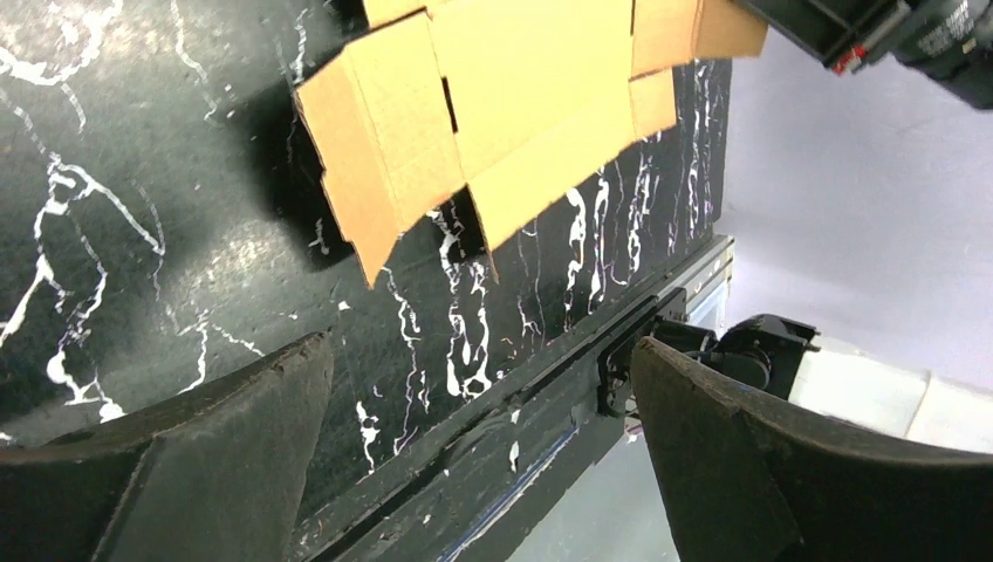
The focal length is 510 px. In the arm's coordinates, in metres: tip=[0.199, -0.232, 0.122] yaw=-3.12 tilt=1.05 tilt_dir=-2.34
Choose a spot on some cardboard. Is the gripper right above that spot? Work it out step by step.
Cardboard: pixel (491, 96)
Going straight down, the gripper lands at: (285, 292)
Offset right in the image ≈ 0.126 m
Offset up in the image ≈ 0.092 m
Image right, in the arm's axes = (cos(yaw), sin(yaw)) = (cos(-3.12), sin(-3.12)) = (-1.000, -0.022)
Image up, in the arm's axes = (-sin(yaw), cos(yaw)) = (0.022, -1.000)
Move = offset right × image right + offset up × image up = 0.126 × (-1.000, -0.022) + 0.092 × (0.022, -1.000) = (-0.124, -0.095) m
Target = tip + move = (0.199, -0.232) + (-0.124, -0.095) = (0.075, -0.327) m
Distance to move = √((-0.124)² + (-0.095)²) = 0.156 m
Lined up (within 0.02 m)? 0.156 ≥ 0.02, so no
